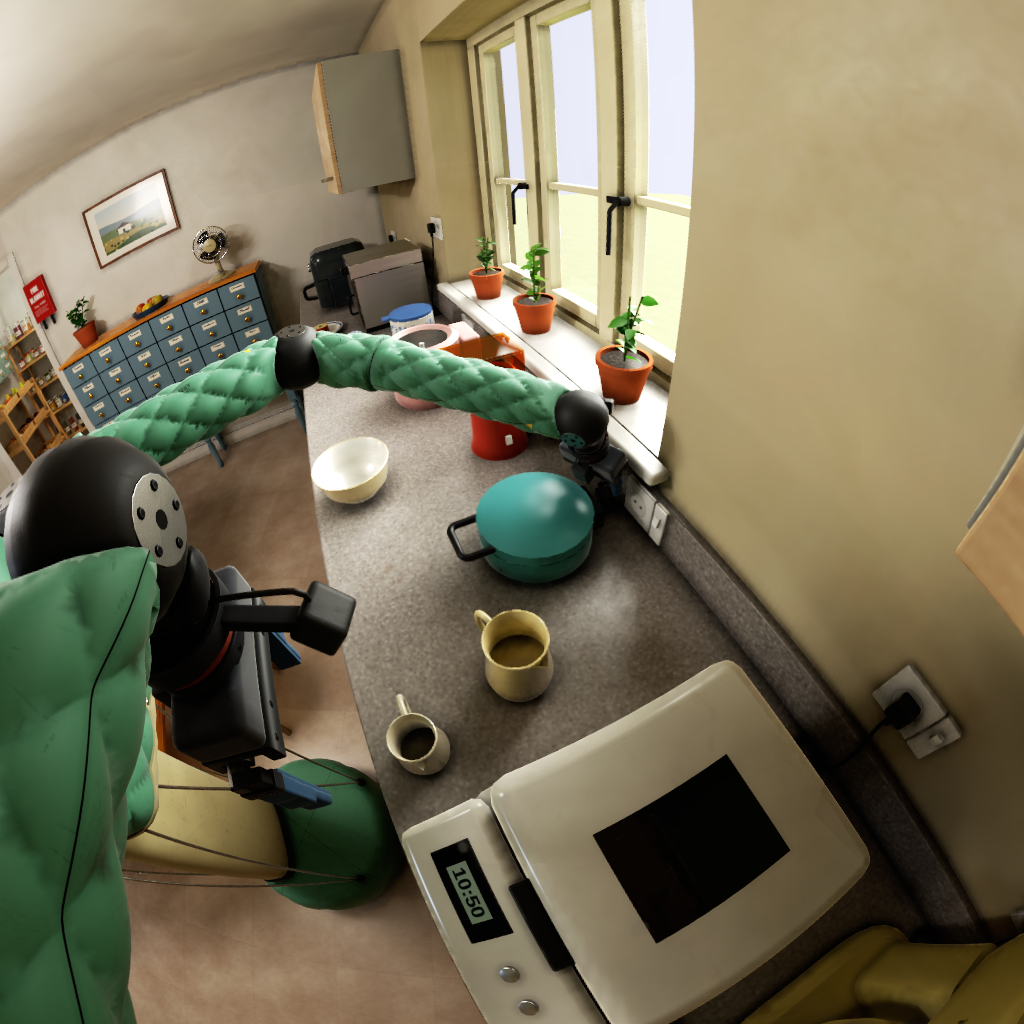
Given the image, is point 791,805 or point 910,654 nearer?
point 791,805

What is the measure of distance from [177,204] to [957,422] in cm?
325.4

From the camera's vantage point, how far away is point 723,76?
0.287 m

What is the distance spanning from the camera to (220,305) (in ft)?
6.530

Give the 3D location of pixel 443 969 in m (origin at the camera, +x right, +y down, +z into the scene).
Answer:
(-0.212, 1.413, 0.853)

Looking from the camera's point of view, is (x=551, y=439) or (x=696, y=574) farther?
(x=551, y=439)

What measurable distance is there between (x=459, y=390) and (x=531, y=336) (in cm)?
56.9

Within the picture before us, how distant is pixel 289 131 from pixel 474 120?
1561 mm

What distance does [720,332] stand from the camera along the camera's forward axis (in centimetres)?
50.6

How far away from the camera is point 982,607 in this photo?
254mm

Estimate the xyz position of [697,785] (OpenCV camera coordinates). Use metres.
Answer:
(0.138, 0.203, 0.270)

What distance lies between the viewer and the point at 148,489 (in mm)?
129

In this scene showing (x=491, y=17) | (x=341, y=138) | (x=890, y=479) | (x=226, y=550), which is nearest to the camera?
(x=890, y=479)

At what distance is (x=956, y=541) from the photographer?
27.8 centimetres

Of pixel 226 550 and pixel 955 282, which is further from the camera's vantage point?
pixel 226 550

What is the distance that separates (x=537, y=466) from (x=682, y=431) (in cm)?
39.9

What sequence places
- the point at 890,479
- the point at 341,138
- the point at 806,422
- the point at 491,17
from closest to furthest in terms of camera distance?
the point at 890,479 < the point at 806,422 < the point at 491,17 < the point at 341,138

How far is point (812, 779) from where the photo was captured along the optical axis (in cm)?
25.5

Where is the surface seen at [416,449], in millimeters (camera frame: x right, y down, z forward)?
(-235, -154, 1077)

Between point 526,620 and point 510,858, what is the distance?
0.362 meters

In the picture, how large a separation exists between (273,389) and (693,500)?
72.5 centimetres

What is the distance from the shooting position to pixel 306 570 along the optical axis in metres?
2.005

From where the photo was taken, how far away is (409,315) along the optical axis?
1343mm
